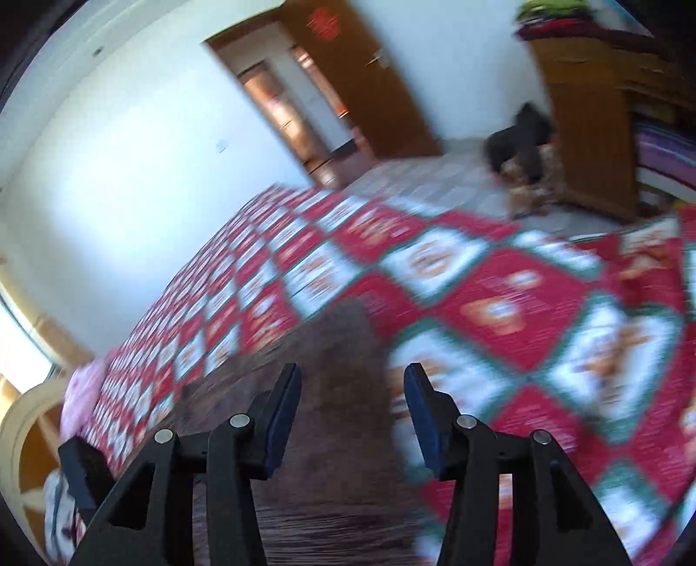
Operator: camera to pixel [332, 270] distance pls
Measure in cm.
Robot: about 33.1 cm
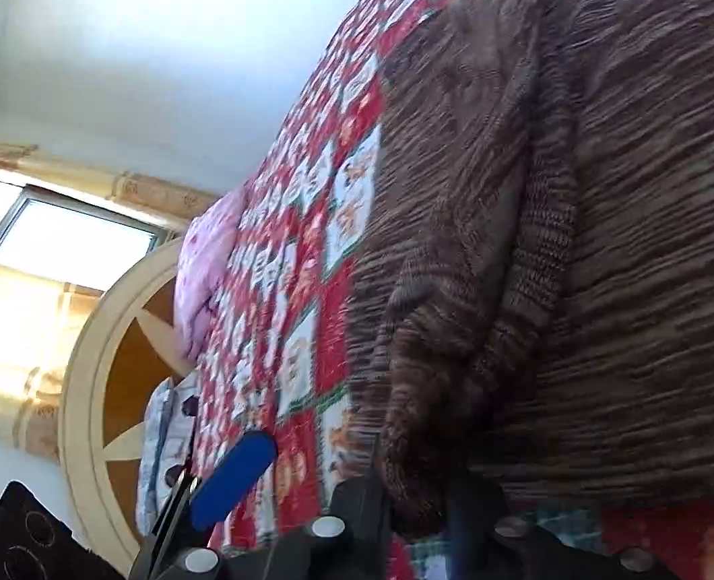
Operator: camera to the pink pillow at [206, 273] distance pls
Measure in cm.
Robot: about 142.3 cm
